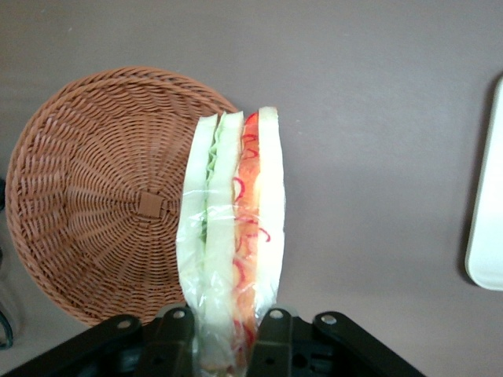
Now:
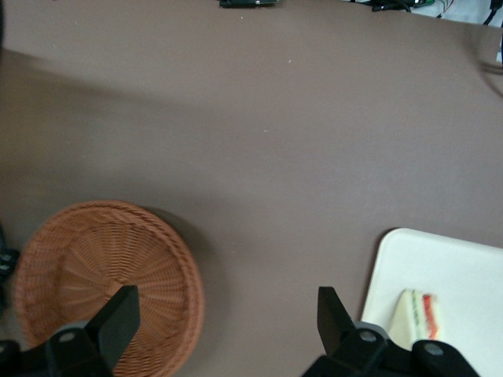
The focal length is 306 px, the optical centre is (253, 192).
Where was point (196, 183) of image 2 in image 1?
[238, 43]
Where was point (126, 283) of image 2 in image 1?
[162, 193]
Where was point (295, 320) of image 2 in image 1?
[391, 210]
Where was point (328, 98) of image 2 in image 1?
out of view
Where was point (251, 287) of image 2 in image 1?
[328, 177]
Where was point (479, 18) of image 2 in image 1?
out of view
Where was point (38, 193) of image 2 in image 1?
[13, 92]
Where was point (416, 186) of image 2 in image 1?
out of view
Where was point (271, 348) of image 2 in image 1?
[363, 251]
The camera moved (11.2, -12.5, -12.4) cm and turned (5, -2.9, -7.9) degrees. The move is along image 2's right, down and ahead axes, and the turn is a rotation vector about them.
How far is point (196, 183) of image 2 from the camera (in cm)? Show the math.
Same point in image 1: (238, 43)
Lens distortion: small
Corrected for the turn = (238, 43) rotated by (-5, 2.9, 7.9) degrees = (272, 75)
Disparity in y = 75 - 183 = -108 px
Pixels from centre = 75 - 192 = -117 px
Depth = (focal length × move down - pixels from centre × move ahead) / disparity = (306 × (-12.5) - (-117) × (-12.4)) / (-108) = (-3825 - 1450.8) / (-108) = -5275.8 / (-108) = 48.9 cm
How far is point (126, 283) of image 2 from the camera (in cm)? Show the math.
Same point in image 1: (162, 193)
Lens distortion: small
Corrected for the turn = (162, 193) rotated by (-5, 2.9, 7.9) degrees = (177, 208)
Disparity in y = 208 - 283 = -75 px
Pixels from centre = 208 - 192 = 16 px
Depth = (focal length × move down - pixels from centre × move ahead) / disparity = (306 × (-12.5) - 16 × (-12.4)) / (-75) = (-3825 - (-198.4)) / (-75) = -3626.6 / (-75) = 48.4 cm
